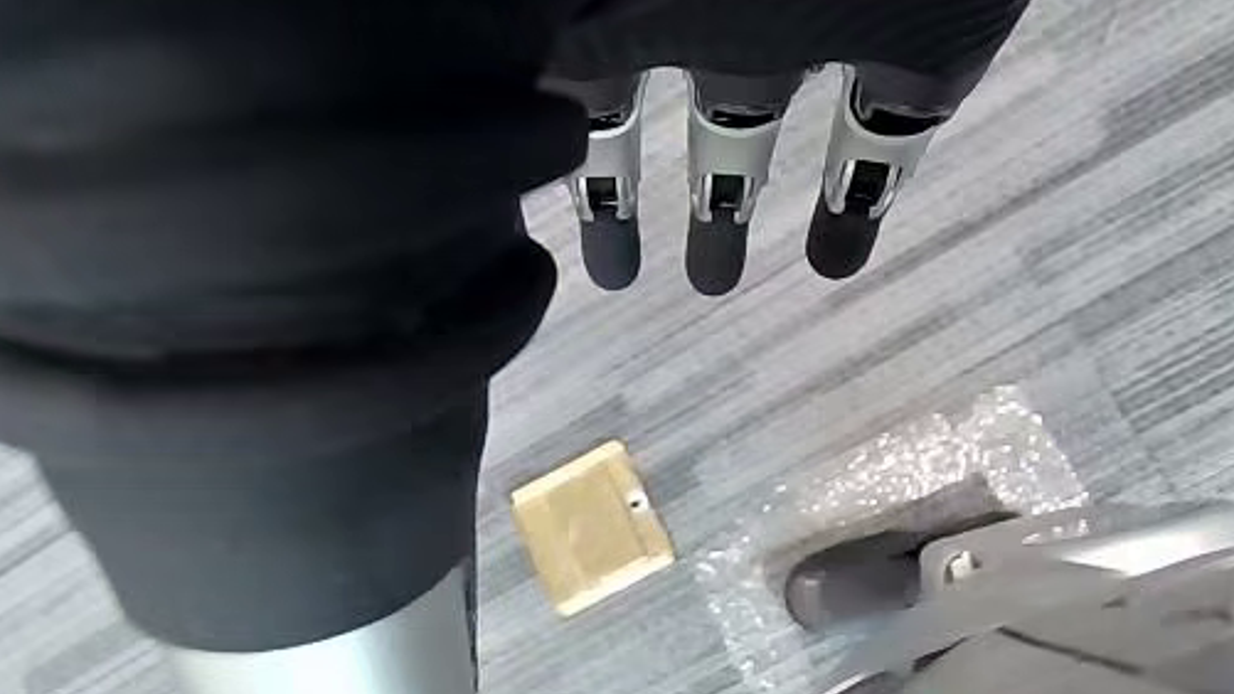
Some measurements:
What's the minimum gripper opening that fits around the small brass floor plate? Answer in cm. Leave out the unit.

11.0

